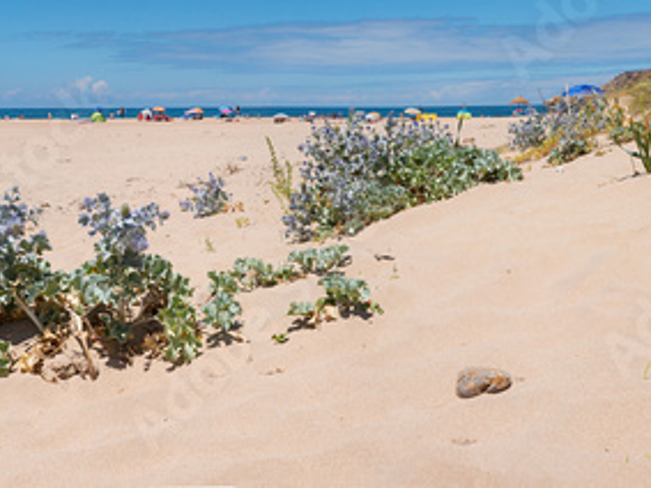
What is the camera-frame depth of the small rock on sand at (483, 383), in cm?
294.9
